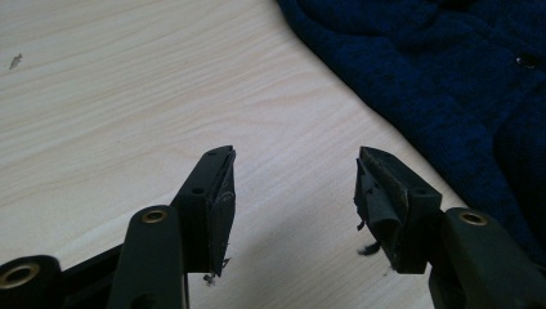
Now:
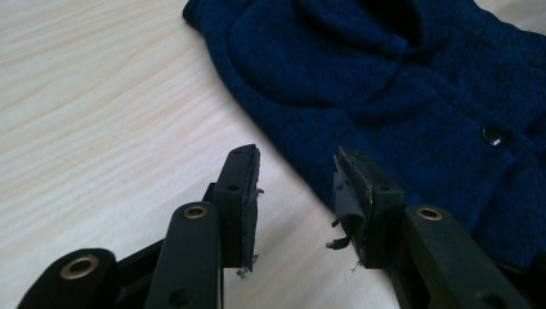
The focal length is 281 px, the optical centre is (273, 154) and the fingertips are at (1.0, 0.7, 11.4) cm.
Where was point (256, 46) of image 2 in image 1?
out of view
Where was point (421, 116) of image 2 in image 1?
[458, 47]
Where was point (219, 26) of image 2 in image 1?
out of view
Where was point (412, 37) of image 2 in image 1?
out of view
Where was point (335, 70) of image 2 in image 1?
[383, 7]
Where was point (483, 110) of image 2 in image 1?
[517, 41]
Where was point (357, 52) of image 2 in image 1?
out of view
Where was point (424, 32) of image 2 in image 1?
out of view
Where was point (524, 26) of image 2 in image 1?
out of view
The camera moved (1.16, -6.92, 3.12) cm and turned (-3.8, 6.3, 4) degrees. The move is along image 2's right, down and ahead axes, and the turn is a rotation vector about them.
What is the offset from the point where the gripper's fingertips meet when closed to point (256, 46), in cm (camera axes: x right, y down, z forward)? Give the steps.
In image 1: out of view, so can't triangulate
Depth ≈ 16.0 cm
Right of the camera = (x − centre x) × depth / focal length = (256 − 273) × 16.0 / 281 = -1.0 cm
Down from the camera = (y − centre y) × depth / focal length = (46 − 154) × 16.0 / 281 = -6.1 cm
Offset = (right, down, depth) − fingertips = (-1.0, -6.1, 16.0) − (1.0, 0.7, 11.4) = (-2.0, -6.8, 4.6) cm
Between the fingers? no
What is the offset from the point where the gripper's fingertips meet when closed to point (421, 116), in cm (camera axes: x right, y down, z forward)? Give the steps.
In image 1: (458, 47)
Lens distortion: small
Corrected for the turn = (458, 47) rotated by (3.8, -6.3, -4) degrees = (413, 21)
Parallax in y = 21 − 116 = -95 px
Pixels from centre = 21 − 154 = -133 px
Depth = (focal length × move down − pixels from centre × move ahead) / parallax = (281 × (-6.92) − (-133) × 3.12) / (-95) = (-1944.52 − (-414.96)) / (-95) = -1529.56 / (-95) = 16.1 cm
Right of the camera = (x − centre x) × depth / focal length = (421 − 273) × 16.1 / 281 = 8.5 cm
Down from the camera = (y − centre y) × depth / focal length = (116 − 154) × 16.1 / 281 = -2.2 cm
Offset = (right, down, depth) − fingertips = (8.5, -2.2, 16.1) − (1.0, 0.7, 11.4) = (7.5, -2.9, 4.7) cm
Between the fingers? no
